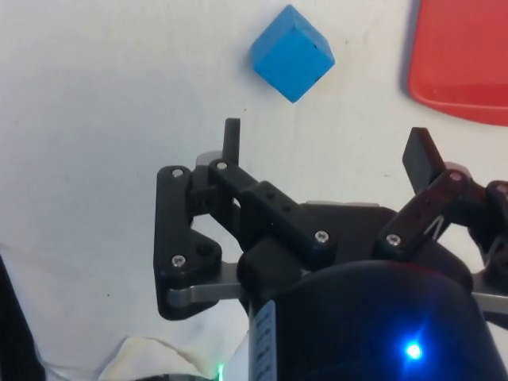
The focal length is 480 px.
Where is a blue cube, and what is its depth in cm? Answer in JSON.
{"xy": [292, 53], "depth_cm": 39.8}
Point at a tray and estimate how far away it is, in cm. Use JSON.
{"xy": [464, 59], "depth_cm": 44.7}
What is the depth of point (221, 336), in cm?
70.9
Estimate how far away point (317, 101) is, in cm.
48.0
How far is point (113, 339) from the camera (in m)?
0.710
